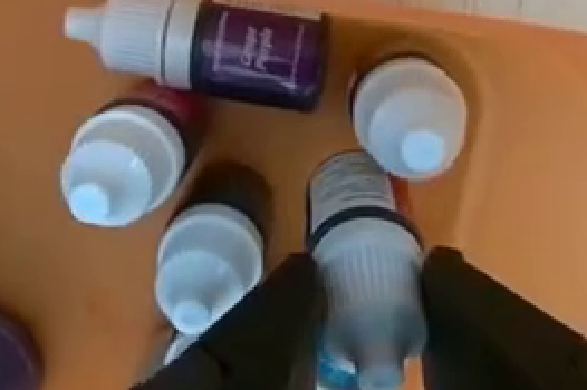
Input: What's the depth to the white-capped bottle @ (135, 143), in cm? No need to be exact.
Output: 11 cm.
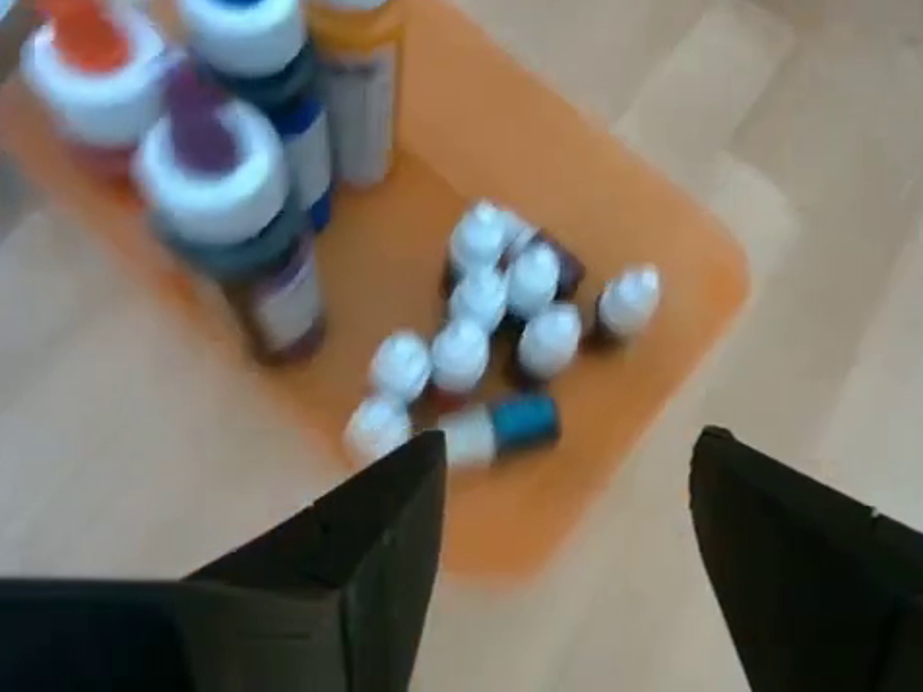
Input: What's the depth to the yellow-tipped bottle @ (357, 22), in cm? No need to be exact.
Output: 17 cm.
